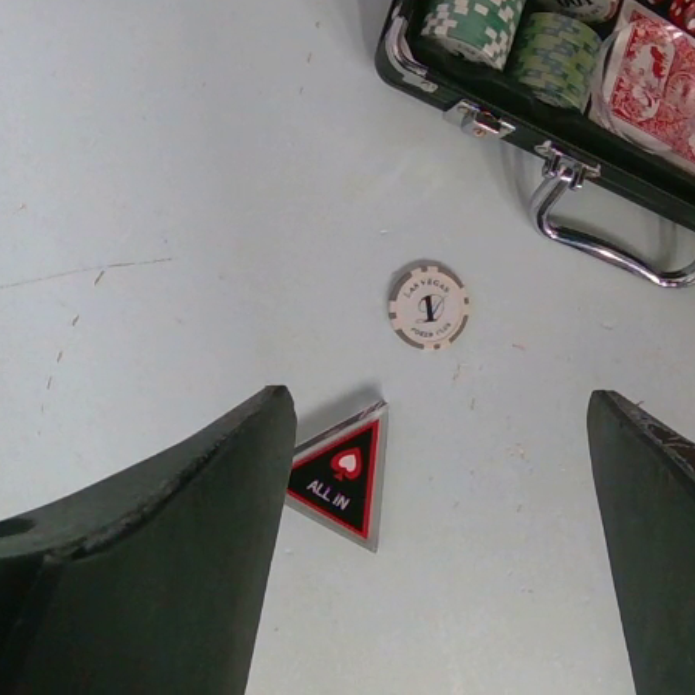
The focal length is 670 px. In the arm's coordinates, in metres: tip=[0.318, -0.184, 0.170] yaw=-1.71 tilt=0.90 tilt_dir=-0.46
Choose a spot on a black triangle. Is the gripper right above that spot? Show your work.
Black triangle: pixel (339, 480)
Spot straight below the gripper: (306, 351)
Error right in the image ≈ 0.013 m
Error up in the image ≈ -0.060 m
Image right, in the arm's axes = (cos(yaw), sin(yaw)) = (cos(-1.71), sin(-1.71)) = (-0.139, -0.990)
Image up, in the arm's axes = (-sin(yaw), cos(yaw)) = (0.990, -0.139)
Move = error right * image right + error up * image up = 0.013 * (-0.139, -0.990) + (-0.060) * (0.990, -0.139) = (-0.061, -0.005) m
Target = tip + move = (0.318, -0.184) + (-0.061, -0.005) = (0.257, -0.189) m
Distance to move = sqrt((-0.061)^2 + (-0.005)^2) = 0.061 m
Lined up (within 0.02 m)? 0.061 >= 0.02, so no
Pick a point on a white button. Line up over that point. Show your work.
White button: pixel (431, 305)
Spot straight below the gripper: (306, 351)
Error right in the image ≈ 0.060 m
Error up in the image ≈ 0.019 m
Image right, in the arm's axes = (cos(yaw), sin(yaw)) = (cos(-1.71), sin(-1.71)) = (-0.139, -0.990)
Image up, in the arm's axes = (-sin(yaw), cos(yaw)) = (0.990, -0.139)
Move = error right * image right + error up * image up = 0.060 * (-0.139, -0.990) + 0.019 * (0.990, -0.139) = (0.010, -0.062) m
Target = tip + move = (0.318, -0.184) + (0.010, -0.062) = (0.328, -0.246) m
Distance to move = sqrt(0.010^2 + (-0.062)^2) = 0.063 m
Lined up already (within 0.02 m)? 0.063 >= 0.02, so no
